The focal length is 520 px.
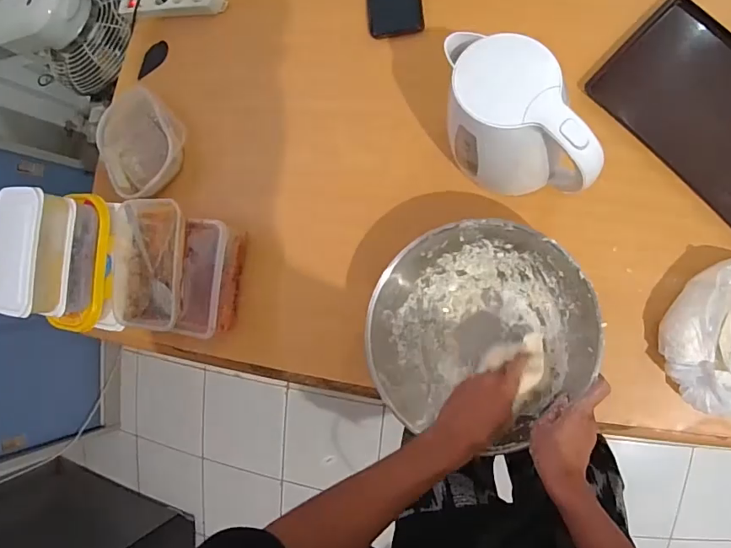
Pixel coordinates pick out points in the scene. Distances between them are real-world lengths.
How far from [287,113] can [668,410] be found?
0.675m

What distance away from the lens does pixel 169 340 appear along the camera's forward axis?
77.5 centimetres

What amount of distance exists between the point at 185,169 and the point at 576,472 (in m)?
0.706

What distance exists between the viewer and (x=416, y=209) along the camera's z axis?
695mm

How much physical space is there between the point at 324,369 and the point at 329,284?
116 mm

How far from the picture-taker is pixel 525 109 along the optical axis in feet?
1.455

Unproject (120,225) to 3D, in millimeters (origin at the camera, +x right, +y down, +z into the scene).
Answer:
(-348, -73, 674)

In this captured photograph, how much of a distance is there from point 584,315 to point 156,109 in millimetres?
697

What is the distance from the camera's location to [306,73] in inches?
28.68

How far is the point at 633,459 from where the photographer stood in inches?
48.62

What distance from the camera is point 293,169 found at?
2.414 feet

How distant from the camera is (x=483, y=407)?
0.525 metres

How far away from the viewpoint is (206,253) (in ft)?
2.239

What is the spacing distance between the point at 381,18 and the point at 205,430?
1.358m

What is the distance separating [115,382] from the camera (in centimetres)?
160.4

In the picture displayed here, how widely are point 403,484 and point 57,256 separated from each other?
50.6cm

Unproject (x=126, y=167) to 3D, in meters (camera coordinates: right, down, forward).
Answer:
(-0.382, -0.170, 0.749)

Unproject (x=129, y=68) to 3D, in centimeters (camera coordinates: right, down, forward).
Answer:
(-44.0, -37.4, 82.2)
